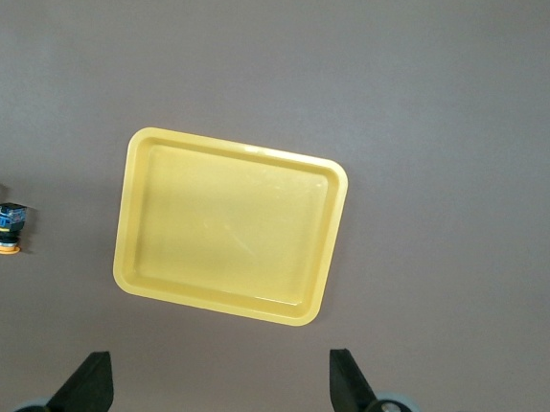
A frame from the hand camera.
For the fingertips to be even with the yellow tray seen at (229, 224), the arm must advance 43 centimetres.
